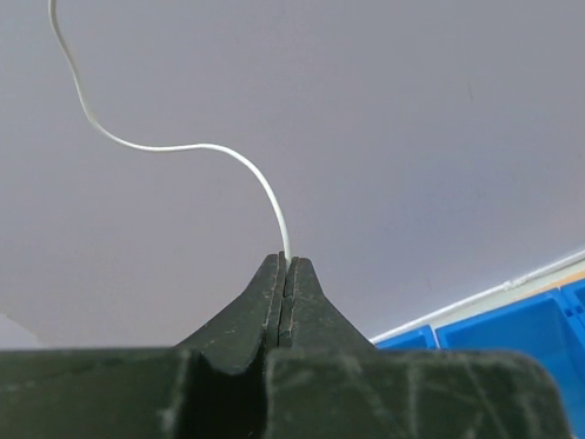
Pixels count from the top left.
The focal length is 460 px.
(1) Of the surface at <332, 186> and the surface at <220, 85>, which is a longer way from the camera?
Solution: surface at <332, 186>
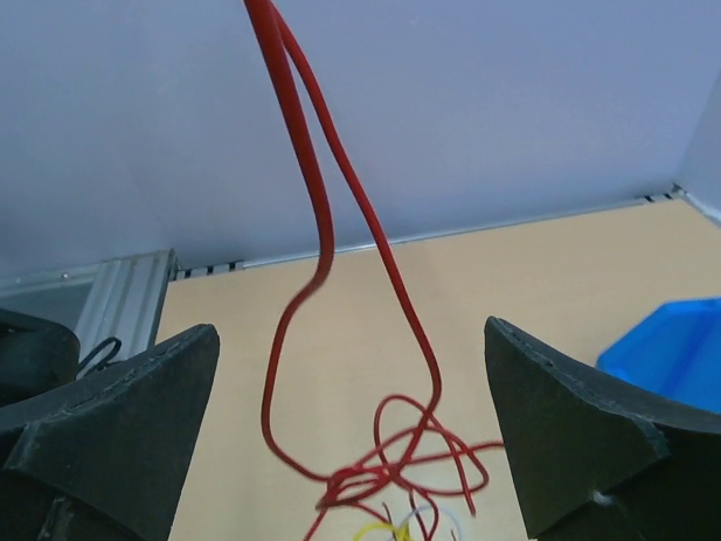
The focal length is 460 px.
(2) Of the surface at <413, 171> and the surface at <388, 459>, which is a longer way from the camera?
Solution: surface at <413, 171>
